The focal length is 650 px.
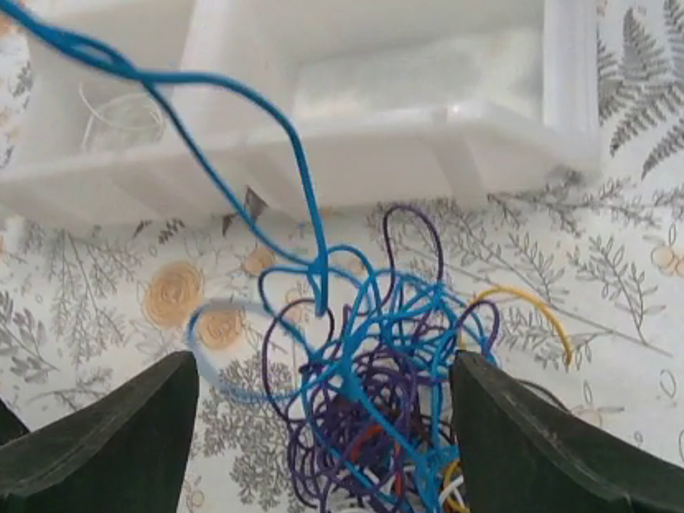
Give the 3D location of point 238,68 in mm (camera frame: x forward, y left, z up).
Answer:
(334, 53, 96)

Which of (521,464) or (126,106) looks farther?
(126,106)

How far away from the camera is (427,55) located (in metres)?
0.36

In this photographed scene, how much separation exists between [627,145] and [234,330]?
213mm

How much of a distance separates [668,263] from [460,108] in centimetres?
11.3

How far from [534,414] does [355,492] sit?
0.19m

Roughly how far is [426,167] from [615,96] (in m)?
0.11

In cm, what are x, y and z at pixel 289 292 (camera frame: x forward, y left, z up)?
(34.0, 2.8, -1.9)

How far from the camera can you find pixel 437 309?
0.973 ft

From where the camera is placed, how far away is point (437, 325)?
0.975 ft

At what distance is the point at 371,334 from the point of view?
1.012 feet

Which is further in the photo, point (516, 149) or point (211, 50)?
point (211, 50)

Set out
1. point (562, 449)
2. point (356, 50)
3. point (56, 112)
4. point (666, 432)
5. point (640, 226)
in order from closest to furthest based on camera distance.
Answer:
point (562, 449) < point (666, 432) < point (640, 226) < point (356, 50) < point (56, 112)

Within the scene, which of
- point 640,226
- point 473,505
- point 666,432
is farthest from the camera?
point 640,226

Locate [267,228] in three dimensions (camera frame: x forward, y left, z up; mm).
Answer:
(362, 41, 15)

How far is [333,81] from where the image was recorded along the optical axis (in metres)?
0.38

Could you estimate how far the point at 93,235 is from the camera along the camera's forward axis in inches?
16.27

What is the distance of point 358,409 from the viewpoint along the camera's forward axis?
28.7 cm

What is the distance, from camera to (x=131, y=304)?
1.243 ft

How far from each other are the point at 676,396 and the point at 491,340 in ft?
0.25

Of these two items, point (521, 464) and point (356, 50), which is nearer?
point (521, 464)

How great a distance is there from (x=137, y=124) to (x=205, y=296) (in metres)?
0.15

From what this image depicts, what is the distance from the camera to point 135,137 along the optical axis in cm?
43.0
